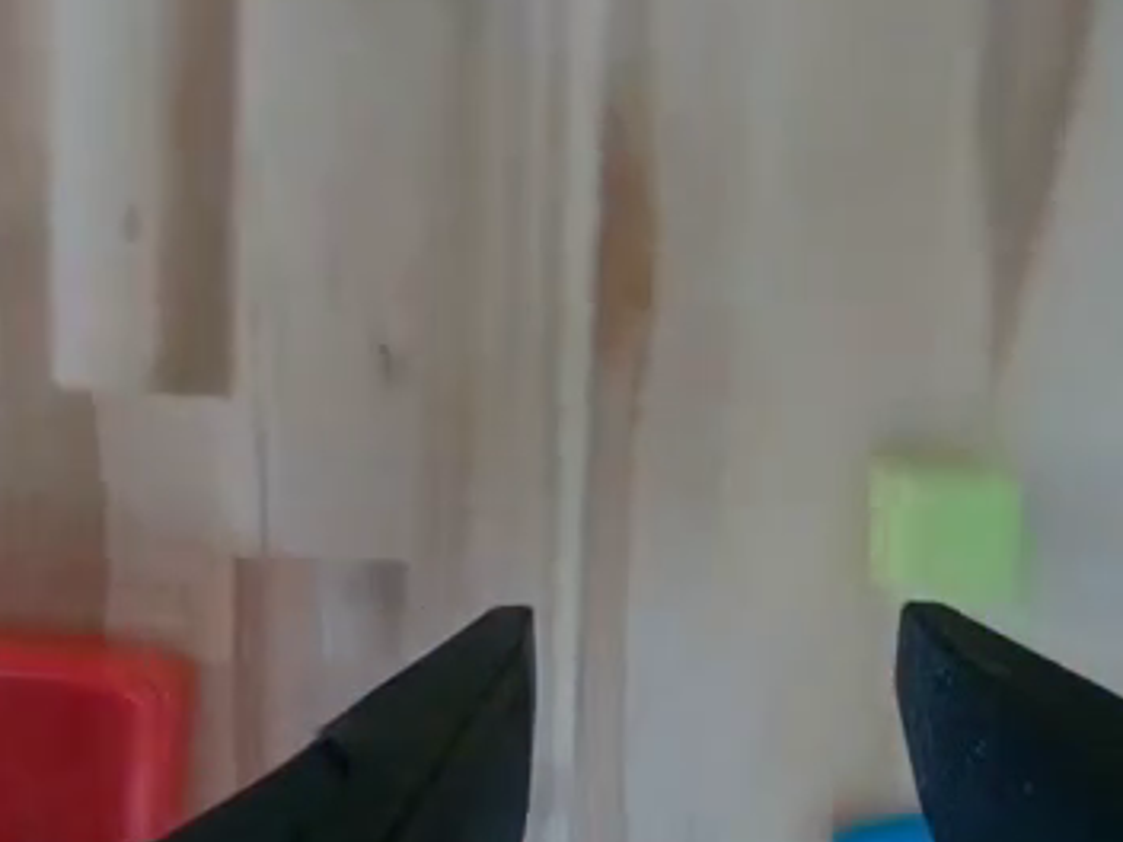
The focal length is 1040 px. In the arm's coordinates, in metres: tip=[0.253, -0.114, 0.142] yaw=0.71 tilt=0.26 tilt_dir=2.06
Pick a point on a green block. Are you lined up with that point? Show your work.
Green block: at (942, 502)
Where the gripper would land: (642, 498)
Error right in the picture ≈ 0.079 m
Error up in the picture ≈ -0.002 m
Picture right, in the arm's axes = (cos(yaw), sin(yaw)) = (cos(0.71), sin(0.71)) = (0.758, 0.652)
Picture up, in the arm's axes = (-sin(yaw), cos(yaw)) = (-0.652, 0.758)
Move = error right · picture right + error up · picture up = 0.079 · (0.758, 0.652) + (-0.002) · (-0.652, 0.758) = (0.061, 0.050) m
Target = tip + move = (0.253, -0.114) + (0.061, 0.050) = (0.314, -0.064) m
Length of the move = √(0.061² + 0.050²) = 0.079 m
Lined up (within 0.02 m)? 0.079 ≥ 0.02, so no
